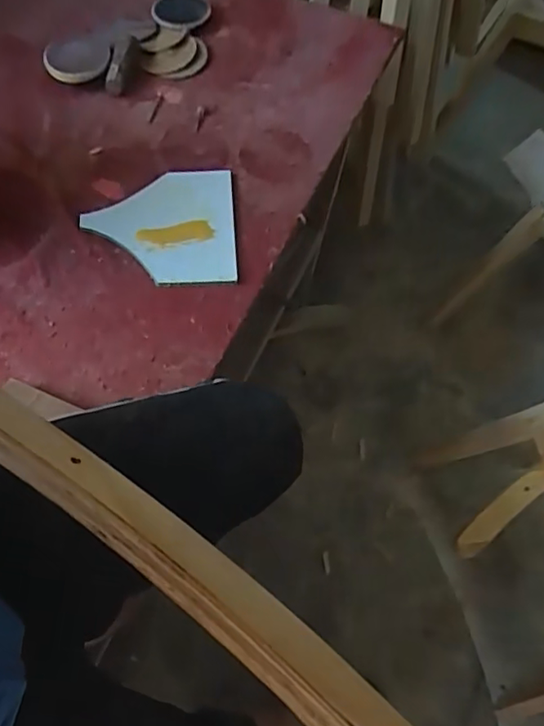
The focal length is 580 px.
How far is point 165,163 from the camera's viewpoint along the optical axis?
0.840 metres

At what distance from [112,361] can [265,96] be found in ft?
1.645

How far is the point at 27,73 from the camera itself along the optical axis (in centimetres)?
97.8

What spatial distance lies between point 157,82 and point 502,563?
1.147 metres

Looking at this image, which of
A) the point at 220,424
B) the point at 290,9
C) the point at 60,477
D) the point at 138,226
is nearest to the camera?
the point at 60,477

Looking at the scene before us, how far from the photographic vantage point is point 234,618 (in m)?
0.324

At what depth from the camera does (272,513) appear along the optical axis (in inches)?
52.25

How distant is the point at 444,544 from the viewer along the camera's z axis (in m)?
1.331

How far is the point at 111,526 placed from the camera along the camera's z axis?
346mm

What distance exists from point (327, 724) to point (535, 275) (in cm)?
169.9

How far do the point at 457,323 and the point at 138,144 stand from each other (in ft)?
3.607

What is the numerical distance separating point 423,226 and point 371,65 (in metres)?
0.827

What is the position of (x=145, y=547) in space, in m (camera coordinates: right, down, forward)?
(-0.081, 0.118, 0.340)

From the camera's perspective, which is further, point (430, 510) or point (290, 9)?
point (430, 510)

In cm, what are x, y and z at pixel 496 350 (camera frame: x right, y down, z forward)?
(60.1, -0.3, 177.2)

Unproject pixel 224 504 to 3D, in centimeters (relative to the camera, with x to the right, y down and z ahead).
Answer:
(-5.4, 15.3, 58.4)

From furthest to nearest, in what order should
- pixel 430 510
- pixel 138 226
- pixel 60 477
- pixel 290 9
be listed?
pixel 430 510 > pixel 290 9 > pixel 138 226 > pixel 60 477

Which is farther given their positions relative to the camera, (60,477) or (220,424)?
(220,424)

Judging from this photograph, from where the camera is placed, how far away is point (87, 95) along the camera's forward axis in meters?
0.878

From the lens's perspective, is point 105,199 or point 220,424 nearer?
point 220,424

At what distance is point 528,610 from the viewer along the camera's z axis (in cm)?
124.5

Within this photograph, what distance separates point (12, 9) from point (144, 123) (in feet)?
1.062

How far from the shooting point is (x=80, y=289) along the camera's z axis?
704 millimetres
